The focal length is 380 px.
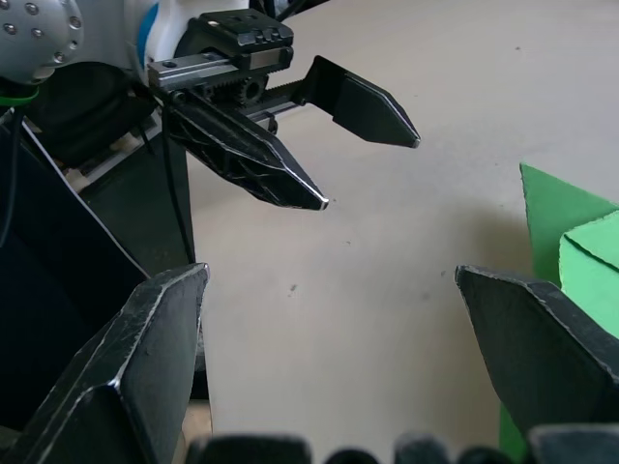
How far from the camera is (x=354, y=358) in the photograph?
6.97 inches

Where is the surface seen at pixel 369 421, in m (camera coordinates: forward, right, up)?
(0.156, 0.025, -0.080)

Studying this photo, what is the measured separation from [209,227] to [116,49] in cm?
12.4

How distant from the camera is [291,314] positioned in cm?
20.4

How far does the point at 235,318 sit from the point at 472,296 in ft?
0.48

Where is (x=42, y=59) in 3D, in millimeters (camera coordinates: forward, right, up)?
(188, -135, 86)

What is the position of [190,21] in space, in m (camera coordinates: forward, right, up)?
(0.169, -0.054, 0.094)

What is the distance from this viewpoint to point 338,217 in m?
0.24

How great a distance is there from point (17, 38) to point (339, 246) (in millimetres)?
192

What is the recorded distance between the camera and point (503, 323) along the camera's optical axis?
0.08 metres

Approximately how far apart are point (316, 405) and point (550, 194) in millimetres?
135

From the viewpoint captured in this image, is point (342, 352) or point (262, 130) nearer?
point (262, 130)

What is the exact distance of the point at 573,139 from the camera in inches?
8.79

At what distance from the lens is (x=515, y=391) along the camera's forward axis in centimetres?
7.8

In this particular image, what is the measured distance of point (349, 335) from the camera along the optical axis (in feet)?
0.61

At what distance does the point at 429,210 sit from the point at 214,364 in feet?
0.49

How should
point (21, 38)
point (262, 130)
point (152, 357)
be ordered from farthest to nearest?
point (21, 38)
point (262, 130)
point (152, 357)

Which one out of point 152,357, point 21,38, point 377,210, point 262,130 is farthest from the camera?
point 377,210

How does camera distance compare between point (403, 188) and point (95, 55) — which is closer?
point (95, 55)

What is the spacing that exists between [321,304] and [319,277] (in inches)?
0.68

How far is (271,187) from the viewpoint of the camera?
0.14 metres

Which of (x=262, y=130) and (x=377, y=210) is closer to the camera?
(x=262, y=130)

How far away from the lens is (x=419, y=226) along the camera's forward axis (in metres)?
0.22
